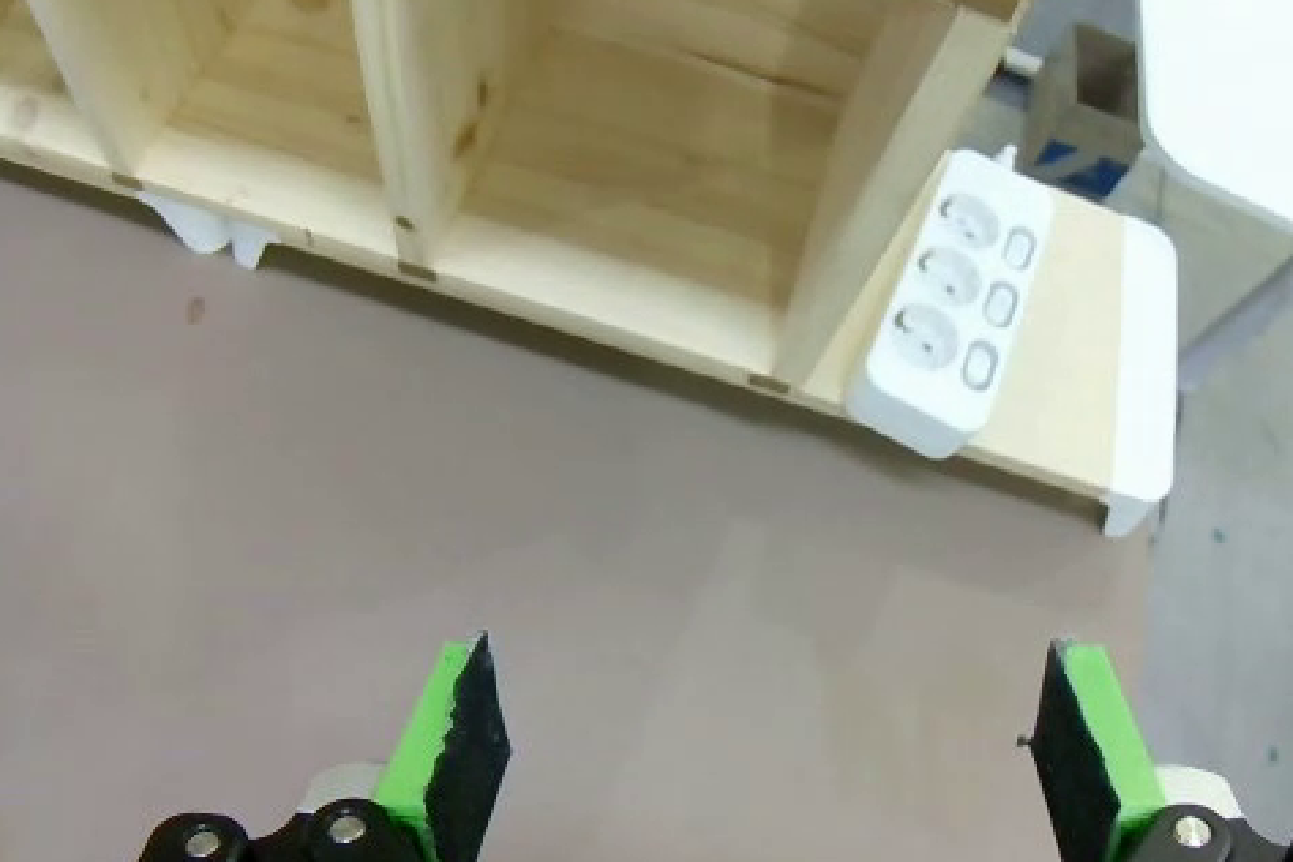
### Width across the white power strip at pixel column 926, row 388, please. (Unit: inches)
2.7 inches

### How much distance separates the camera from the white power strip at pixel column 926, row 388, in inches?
19.0 inches

